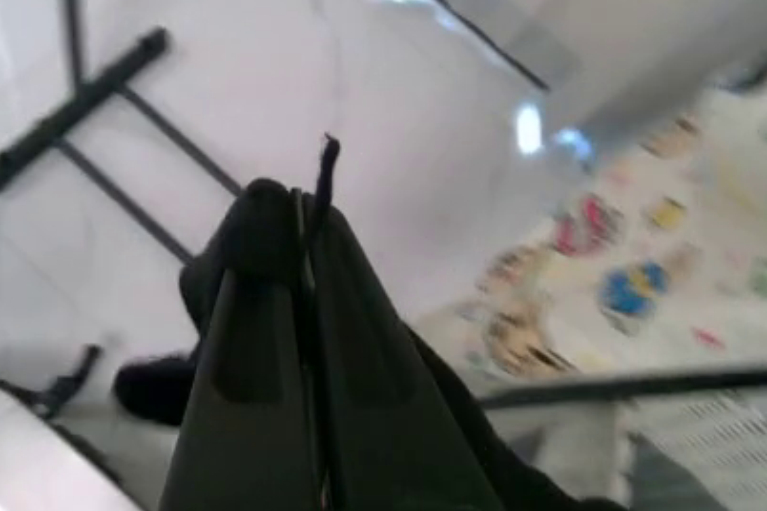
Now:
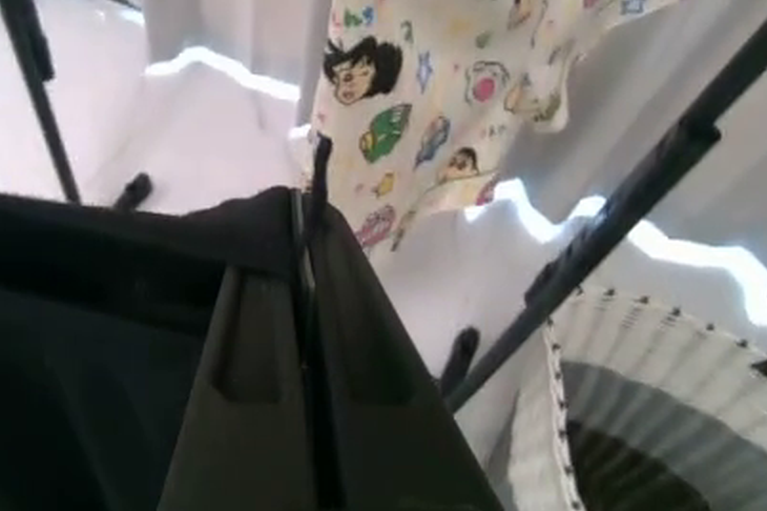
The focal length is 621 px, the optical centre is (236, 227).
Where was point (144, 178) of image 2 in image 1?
[161, 33]
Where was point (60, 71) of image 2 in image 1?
out of view
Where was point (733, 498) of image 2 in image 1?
out of view
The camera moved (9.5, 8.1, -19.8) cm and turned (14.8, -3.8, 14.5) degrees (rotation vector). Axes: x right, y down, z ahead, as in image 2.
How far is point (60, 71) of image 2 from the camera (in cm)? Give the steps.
Match in image 1: out of view, so can't triangulate
Depth by eye ≈ 147.4 cm
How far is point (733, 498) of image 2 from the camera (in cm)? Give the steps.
Match in image 1: out of view, so can't triangulate
Depth by eye ≈ 78.2 cm
